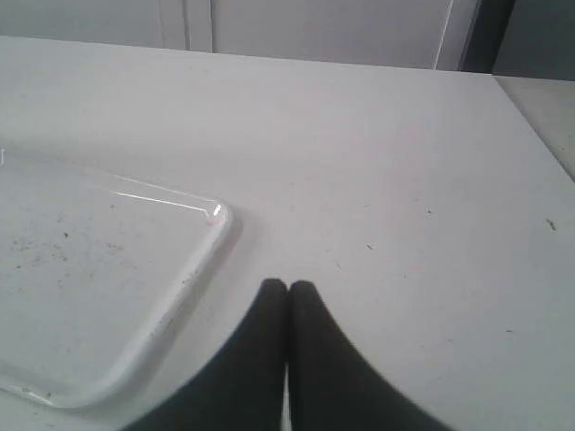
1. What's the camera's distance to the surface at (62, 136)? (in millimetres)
480 millimetres.
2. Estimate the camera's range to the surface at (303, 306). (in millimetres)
102 millimetres.
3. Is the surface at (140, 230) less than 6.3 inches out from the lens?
No.
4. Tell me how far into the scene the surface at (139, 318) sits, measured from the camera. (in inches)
12.1 inches.
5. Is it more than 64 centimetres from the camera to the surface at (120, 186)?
No.
